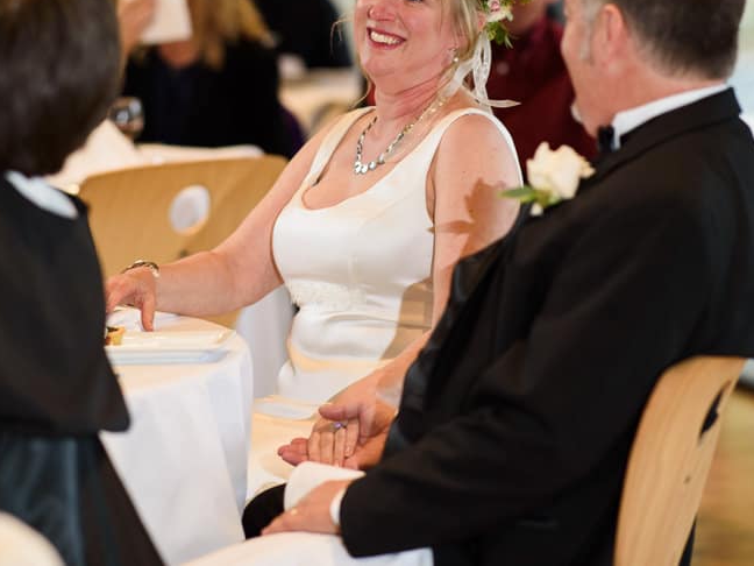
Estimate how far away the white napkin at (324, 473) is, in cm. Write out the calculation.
Edge pixels: (284, 508), (363, 472)
True size ≈ 11.8 cm
Size in pixels = √((363 − 284)² + (508 − 472)²) = 87 px
Focal length ≈ 2660 px
Distance from the camera = focal length × true size / size in pixels = 2660 × 11.8 / 87 = 360.8 cm
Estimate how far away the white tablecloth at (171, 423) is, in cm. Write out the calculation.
Edge pixels: (185, 318), (168, 565)
True size ≈ 34.9 cm
Size in pixels = √((185 − 168)² + (565 − 318)²) = 248 px
Distance from the camera = focal length × true size / size in pixels = 2660 × 34.9 / 248 = 374.3 cm
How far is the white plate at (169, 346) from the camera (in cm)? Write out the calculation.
Edge pixels: (108, 350), (227, 345)
True size ≈ 17.7 cm
Size in pixels = √((227 − 108)² + (350 − 345)²) = 119 px
Distance from the camera = focal length × true size / size in pixels = 2660 × 17.7 / 119 = 395.6 cm
